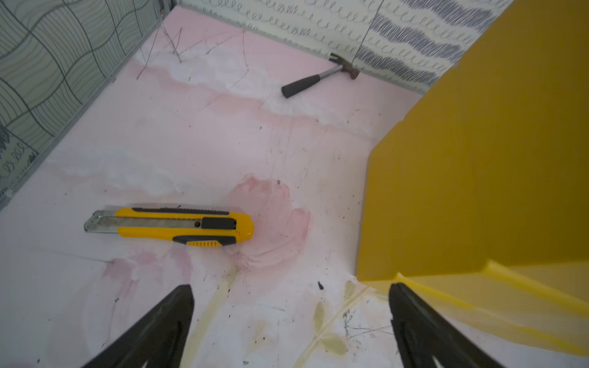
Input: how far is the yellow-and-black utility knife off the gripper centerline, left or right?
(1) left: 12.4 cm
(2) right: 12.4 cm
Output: (1) left: 12.4 cm
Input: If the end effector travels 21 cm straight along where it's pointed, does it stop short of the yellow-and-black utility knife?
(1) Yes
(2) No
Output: (2) No
